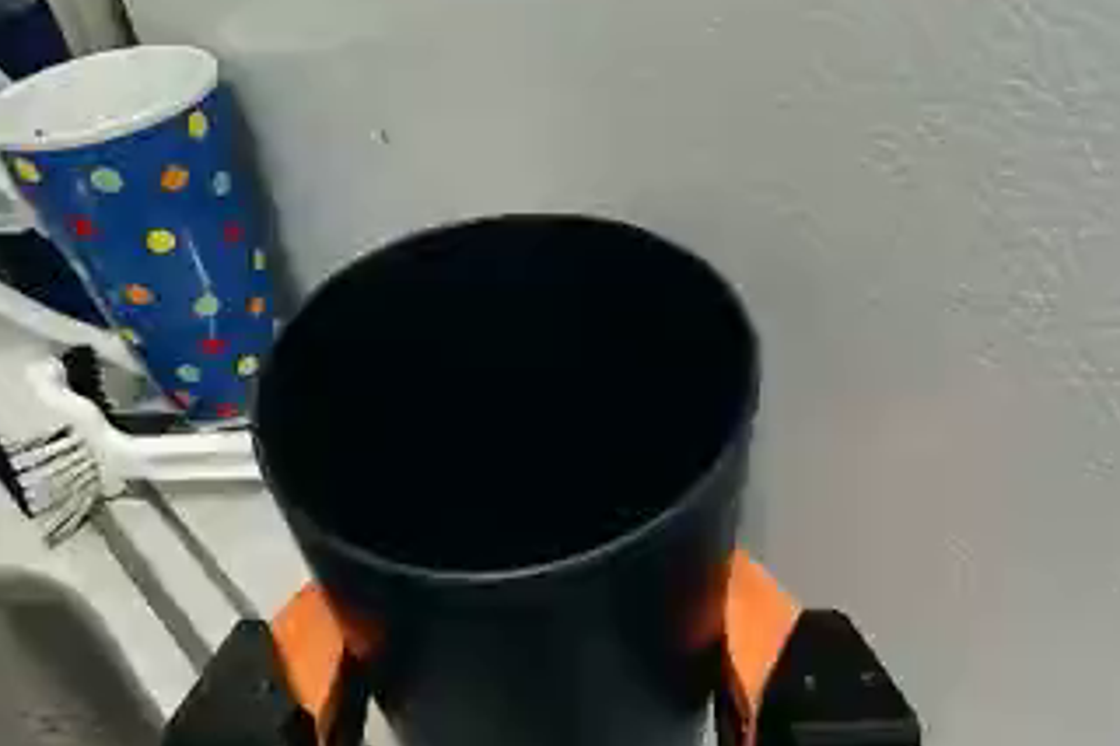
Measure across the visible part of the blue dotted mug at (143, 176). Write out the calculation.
True size ≈ 14.1 cm
Opposite edges: (58, 340), (207, 54)
Size in pixels = √((207 − 58)² + (340 − 54)²) = 322 px
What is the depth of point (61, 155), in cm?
28.6
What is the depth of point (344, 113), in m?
0.28
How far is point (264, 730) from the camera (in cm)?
12.4
